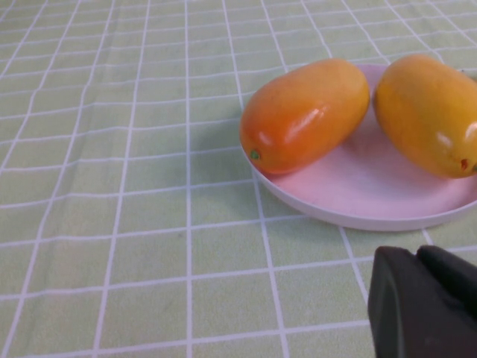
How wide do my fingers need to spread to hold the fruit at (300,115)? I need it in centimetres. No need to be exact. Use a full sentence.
Side to side, the width of the fruit at (300,115) is about 6 centimeters.
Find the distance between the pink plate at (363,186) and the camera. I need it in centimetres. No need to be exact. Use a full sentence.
From the lens, the pink plate at (363,186) is about 31 centimeters away.
